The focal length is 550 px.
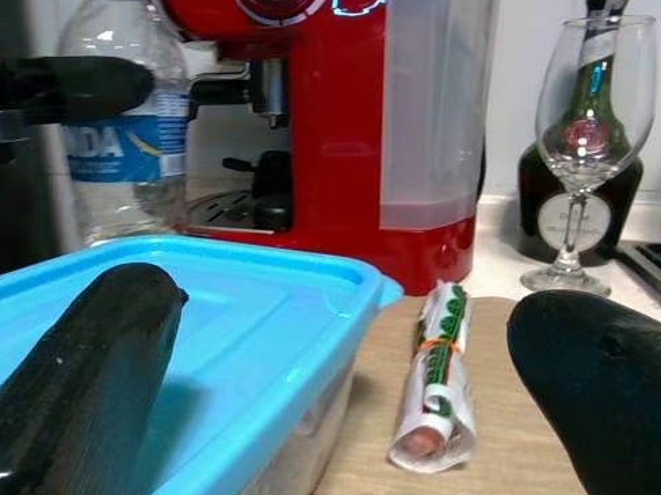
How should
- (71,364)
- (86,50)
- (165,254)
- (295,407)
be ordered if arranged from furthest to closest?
(86,50), (165,254), (295,407), (71,364)

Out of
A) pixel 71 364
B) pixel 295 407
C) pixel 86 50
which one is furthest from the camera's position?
pixel 86 50

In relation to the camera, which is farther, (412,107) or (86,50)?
(412,107)

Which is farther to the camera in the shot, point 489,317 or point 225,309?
point 489,317

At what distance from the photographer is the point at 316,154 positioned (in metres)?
0.39

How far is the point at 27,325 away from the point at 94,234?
0.15 m

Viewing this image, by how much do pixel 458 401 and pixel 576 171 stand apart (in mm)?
262

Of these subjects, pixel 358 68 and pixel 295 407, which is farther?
pixel 358 68

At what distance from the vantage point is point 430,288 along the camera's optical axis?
0.41 meters

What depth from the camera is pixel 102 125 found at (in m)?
0.27

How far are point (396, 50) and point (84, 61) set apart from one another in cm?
19.6

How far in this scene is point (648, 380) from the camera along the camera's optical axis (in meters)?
0.07

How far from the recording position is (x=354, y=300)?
0.17 metres

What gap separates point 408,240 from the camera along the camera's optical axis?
394 millimetres

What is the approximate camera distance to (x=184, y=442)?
0.352ft

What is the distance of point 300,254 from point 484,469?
0.11 meters

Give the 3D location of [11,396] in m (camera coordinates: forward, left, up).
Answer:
(0.058, 0.035, -0.016)

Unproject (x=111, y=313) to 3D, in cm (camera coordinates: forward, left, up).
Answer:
(7.5, 3.0, -0.9)

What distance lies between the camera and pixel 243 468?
102 mm

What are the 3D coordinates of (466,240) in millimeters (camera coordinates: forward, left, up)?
(434, -105, 6)

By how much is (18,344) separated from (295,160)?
269 millimetres

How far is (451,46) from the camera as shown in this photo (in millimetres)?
375

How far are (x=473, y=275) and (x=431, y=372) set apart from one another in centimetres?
23.8
